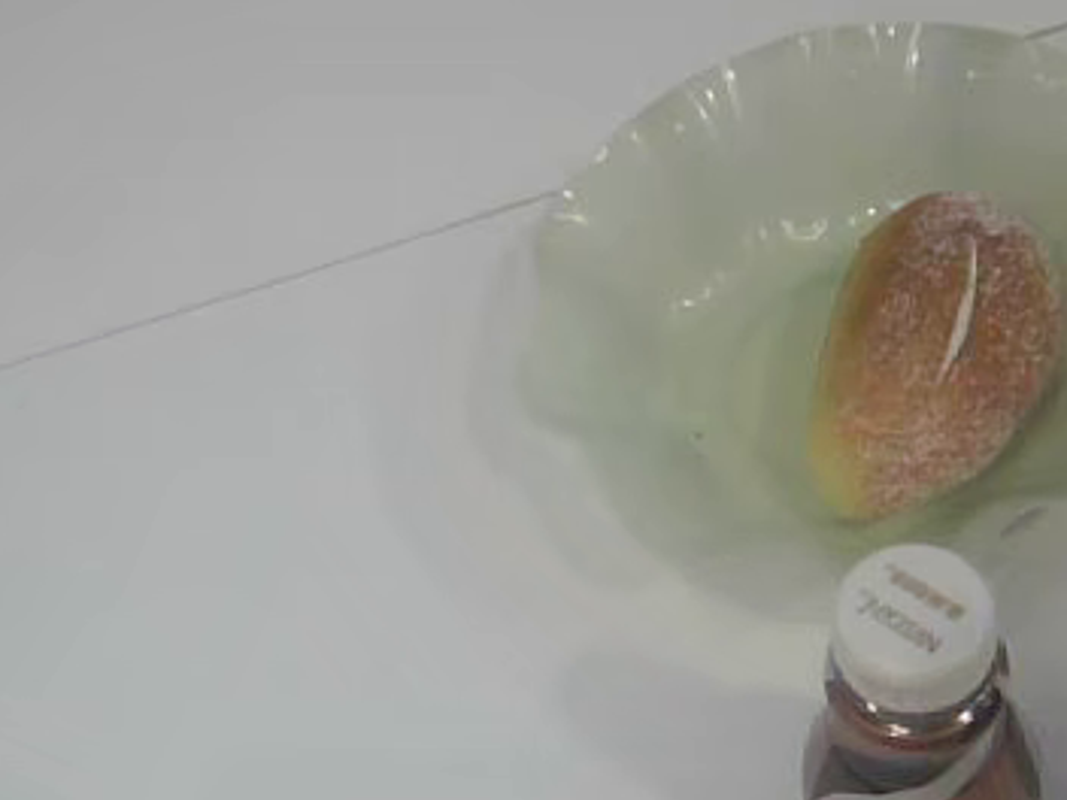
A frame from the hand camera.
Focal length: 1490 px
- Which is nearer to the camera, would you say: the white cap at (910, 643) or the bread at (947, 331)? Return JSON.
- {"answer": "white cap"}
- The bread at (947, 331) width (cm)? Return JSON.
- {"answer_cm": 6.6}
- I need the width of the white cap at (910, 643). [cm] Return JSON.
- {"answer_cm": 3.0}
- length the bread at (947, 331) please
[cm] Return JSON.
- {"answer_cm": 10.2}
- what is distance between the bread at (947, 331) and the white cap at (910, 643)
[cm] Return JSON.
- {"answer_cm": 18.1}
